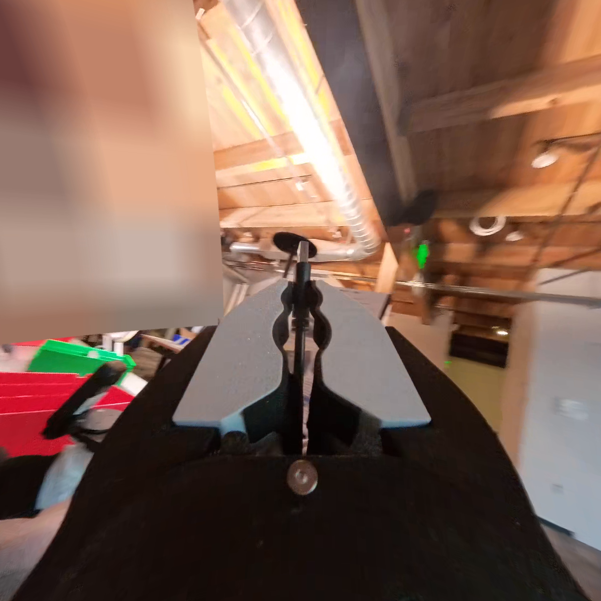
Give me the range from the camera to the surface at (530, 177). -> 103.7 inches, roughly.
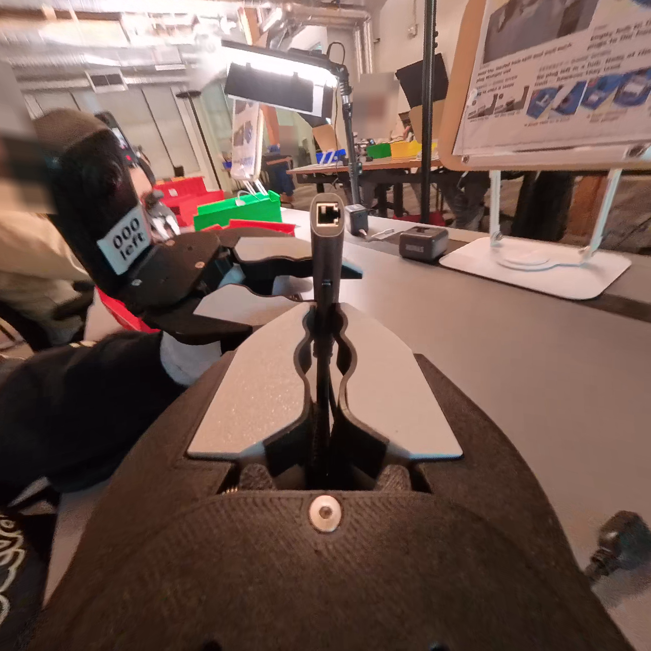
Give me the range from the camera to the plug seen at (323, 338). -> 5.4 inches, roughly.
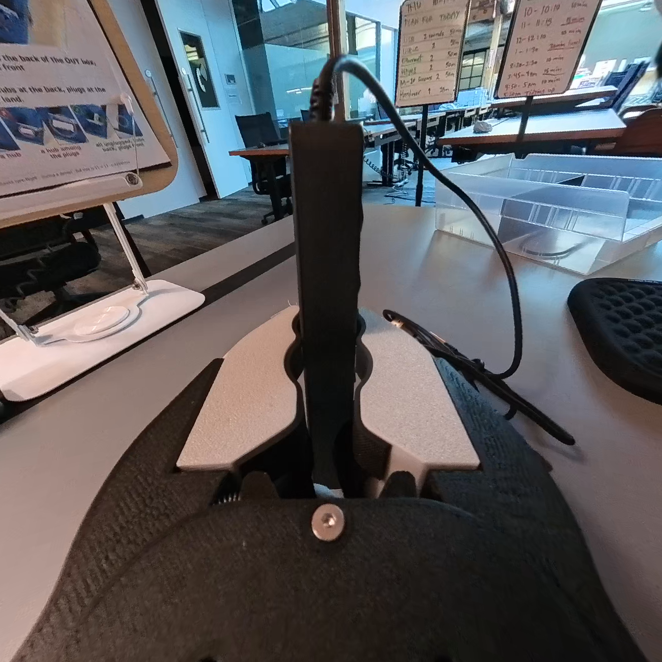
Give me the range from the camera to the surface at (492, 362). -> 10.1 inches, roughly.
